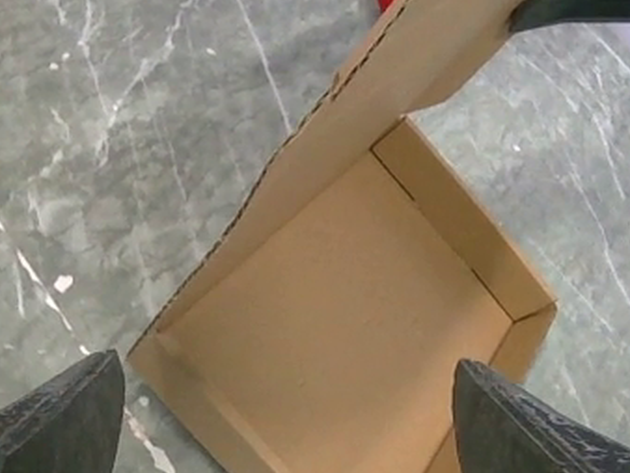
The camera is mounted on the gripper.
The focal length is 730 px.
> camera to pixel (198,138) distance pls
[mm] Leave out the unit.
379
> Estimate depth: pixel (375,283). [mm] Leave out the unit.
367
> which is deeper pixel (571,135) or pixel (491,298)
pixel (571,135)
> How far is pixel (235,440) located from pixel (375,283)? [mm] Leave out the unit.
127
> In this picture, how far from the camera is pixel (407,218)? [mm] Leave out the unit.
400
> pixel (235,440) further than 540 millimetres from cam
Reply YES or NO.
NO.
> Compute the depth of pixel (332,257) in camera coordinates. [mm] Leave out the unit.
359
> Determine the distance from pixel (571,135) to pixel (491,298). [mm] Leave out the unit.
209
